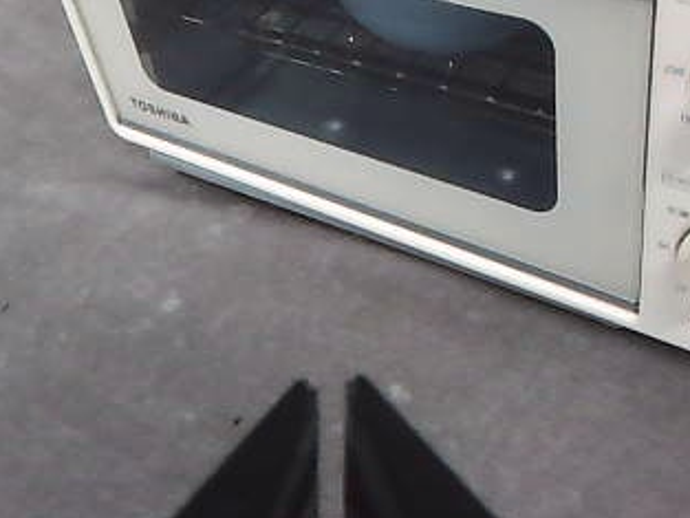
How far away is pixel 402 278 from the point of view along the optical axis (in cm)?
46.5

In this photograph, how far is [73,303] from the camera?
1.590ft

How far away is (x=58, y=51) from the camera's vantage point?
0.658 metres

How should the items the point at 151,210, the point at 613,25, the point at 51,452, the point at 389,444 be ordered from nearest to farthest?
the point at 389,444, the point at 613,25, the point at 51,452, the point at 151,210

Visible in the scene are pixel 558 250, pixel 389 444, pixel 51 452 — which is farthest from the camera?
pixel 51 452

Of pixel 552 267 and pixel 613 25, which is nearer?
pixel 613 25

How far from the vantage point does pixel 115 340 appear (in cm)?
46.4

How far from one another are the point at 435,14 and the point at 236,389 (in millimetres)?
185

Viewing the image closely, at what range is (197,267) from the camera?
1.608 feet

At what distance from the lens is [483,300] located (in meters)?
0.449

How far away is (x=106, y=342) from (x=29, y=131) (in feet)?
0.633

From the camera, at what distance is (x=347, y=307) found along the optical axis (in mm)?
457

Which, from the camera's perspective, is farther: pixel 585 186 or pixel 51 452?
pixel 51 452

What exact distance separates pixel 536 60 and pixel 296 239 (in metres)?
0.193

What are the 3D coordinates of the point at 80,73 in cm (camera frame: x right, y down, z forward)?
(-17.1, -12.0, 63.2)

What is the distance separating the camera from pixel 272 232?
50.1 centimetres

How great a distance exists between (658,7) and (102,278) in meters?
0.307

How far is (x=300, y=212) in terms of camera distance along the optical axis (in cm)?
48.0

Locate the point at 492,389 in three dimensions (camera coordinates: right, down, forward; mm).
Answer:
(60, 53, 415)

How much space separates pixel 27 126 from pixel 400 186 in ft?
0.928

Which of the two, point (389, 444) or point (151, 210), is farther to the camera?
point (151, 210)

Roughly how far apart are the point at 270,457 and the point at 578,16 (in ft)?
0.795

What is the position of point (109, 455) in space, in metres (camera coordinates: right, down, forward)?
(-0.098, 0.081, 0.419)
